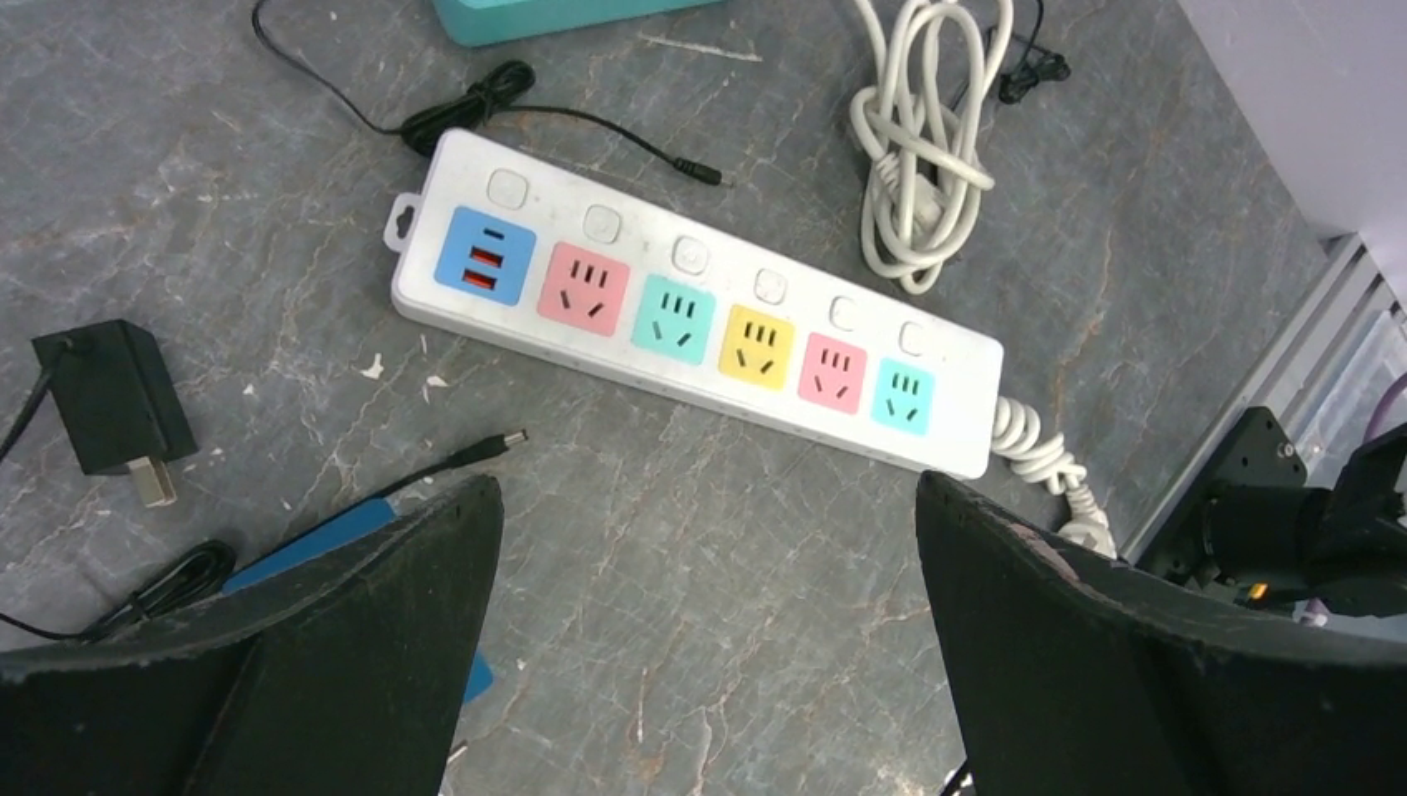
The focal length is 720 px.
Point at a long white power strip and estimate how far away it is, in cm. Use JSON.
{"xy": [697, 325], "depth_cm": 32.4}
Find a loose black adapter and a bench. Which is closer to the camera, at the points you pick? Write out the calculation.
Loose black adapter: at (107, 398), depth ~ 23.8 cm
Bench: at (697, 665), depth ~ 34.0 cm
Compare the depths: 23.8 < 34.0
Closer: loose black adapter
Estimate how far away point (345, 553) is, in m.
0.101
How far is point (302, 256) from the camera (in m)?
0.294
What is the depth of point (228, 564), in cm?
26.3
